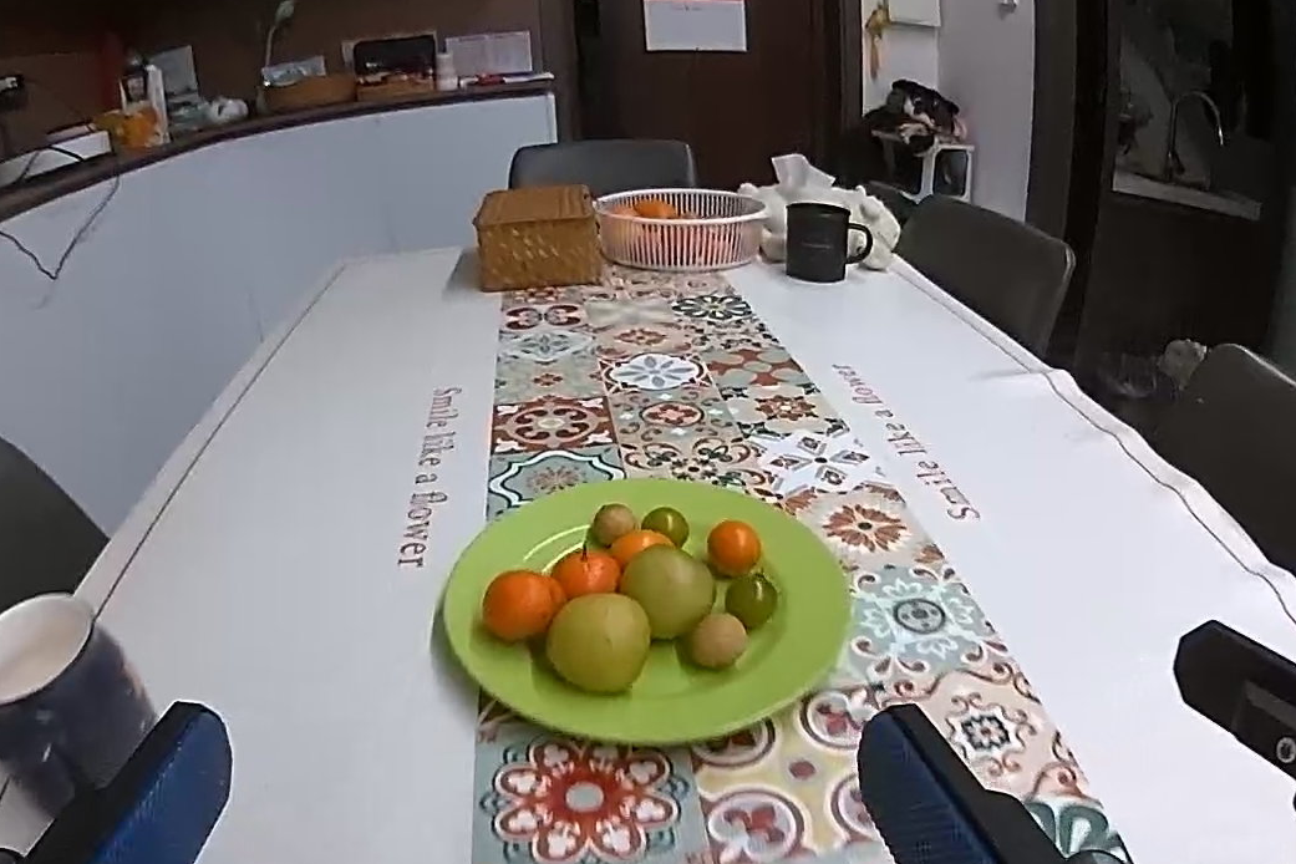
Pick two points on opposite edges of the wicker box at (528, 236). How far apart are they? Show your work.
Physical size ≈ 15.4 cm
Opposite edges: (478, 241), (598, 231)
Apparent size = √((598 − 478)² + (241 − 231)²) = 120 px
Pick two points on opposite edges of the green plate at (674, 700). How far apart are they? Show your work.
Physical size ≈ 21.8 cm
Opposite edges: (442, 612), (848, 612)
Apparent size = 848 − 442 = 406 px
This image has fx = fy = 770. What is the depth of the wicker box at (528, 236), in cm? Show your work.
Depth = focal length × physical size / apparent size = 770 × 15.4 / 120 = 98.8 cm
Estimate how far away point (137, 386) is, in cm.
138.3
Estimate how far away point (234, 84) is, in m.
1.977
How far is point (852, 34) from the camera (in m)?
1.941
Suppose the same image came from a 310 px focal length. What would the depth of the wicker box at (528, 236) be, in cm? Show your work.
Depth = focal length × physical size / apparent size = 310 × 15.4 / 120 = 39.8 cm
